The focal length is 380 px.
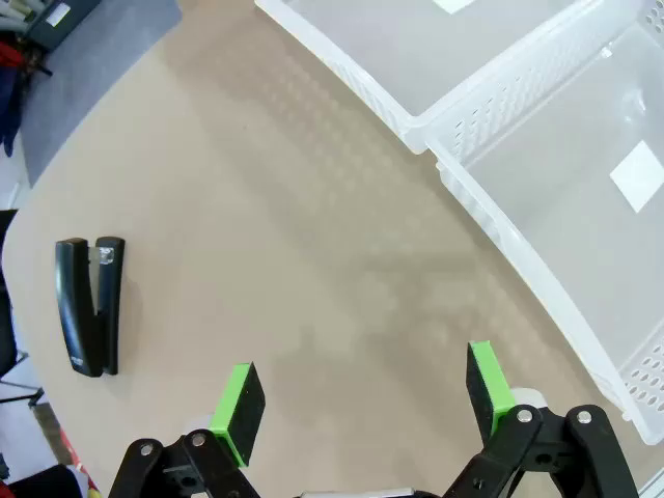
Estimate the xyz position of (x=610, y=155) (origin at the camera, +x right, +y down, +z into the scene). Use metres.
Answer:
(0.202, -0.072, 0.214)

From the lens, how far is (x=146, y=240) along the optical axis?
0.290 m

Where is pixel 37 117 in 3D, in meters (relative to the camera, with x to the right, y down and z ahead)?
(-1.844, -0.854, 1.711)

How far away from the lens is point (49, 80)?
174.1 centimetres

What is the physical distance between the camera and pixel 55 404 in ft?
0.995

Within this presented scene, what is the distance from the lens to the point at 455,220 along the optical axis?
23.9 centimetres

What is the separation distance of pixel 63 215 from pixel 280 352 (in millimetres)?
275

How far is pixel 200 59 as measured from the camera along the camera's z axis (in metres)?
0.299

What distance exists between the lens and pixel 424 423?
0.753 ft

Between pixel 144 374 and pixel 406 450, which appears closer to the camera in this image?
pixel 406 450

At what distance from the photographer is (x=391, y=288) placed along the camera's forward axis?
0.244m

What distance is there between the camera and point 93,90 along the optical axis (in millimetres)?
1574

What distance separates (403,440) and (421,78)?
10.12 inches

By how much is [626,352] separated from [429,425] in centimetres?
15.1

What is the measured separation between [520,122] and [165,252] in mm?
288

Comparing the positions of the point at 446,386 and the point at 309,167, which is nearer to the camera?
the point at 446,386

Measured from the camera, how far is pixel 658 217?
201 mm

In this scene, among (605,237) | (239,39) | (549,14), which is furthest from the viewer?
(239,39)

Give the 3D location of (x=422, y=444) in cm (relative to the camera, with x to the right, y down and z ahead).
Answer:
(6.1, 12.9, 22.8)

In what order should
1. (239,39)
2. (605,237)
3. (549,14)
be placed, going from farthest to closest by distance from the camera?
(239,39)
(549,14)
(605,237)

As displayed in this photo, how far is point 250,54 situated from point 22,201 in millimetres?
2220

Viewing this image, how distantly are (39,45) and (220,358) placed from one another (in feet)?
8.830

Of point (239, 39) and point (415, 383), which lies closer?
point (415, 383)
